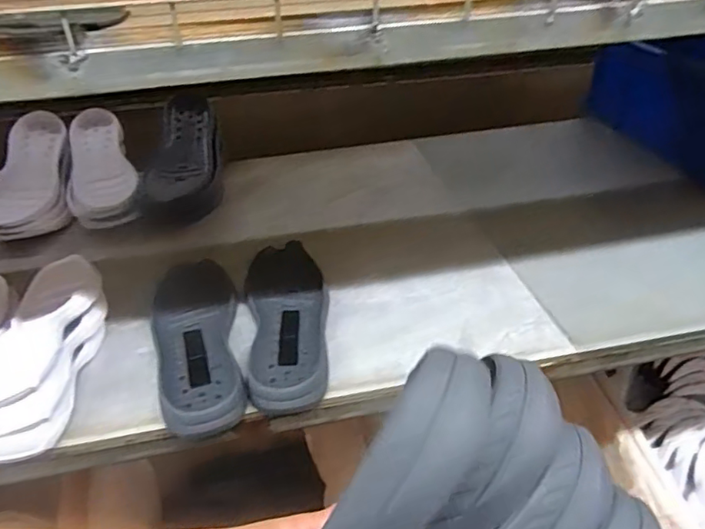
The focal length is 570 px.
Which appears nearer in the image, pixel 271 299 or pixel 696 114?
pixel 271 299

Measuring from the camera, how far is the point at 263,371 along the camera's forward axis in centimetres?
62.3

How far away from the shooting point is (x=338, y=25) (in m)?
0.401

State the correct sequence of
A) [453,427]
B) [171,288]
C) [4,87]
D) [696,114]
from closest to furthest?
[453,427]
[4,87]
[171,288]
[696,114]

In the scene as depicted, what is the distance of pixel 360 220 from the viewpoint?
3.040 ft

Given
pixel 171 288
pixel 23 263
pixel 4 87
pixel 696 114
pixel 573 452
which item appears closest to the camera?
pixel 573 452

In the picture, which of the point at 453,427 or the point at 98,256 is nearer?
the point at 453,427

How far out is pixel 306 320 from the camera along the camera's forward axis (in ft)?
2.289

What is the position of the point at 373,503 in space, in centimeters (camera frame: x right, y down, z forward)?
(0.9, 10.4, 24.8)

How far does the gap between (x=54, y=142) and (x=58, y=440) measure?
2.102ft

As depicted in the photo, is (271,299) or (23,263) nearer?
(271,299)

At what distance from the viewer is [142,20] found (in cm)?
37.2

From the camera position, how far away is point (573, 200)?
3.209ft

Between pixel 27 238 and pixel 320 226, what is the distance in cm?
45.3

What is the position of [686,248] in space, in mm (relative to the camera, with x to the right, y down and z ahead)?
(479, -22, 836)

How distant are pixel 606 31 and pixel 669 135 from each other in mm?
651

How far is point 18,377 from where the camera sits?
53.8cm

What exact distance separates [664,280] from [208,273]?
0.607 m

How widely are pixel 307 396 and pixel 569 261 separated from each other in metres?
0.450

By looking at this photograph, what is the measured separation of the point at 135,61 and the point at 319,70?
126 millimetres

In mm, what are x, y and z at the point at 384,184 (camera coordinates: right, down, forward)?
(53, -138, 989)

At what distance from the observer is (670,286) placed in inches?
30.05

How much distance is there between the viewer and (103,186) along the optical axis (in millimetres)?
934
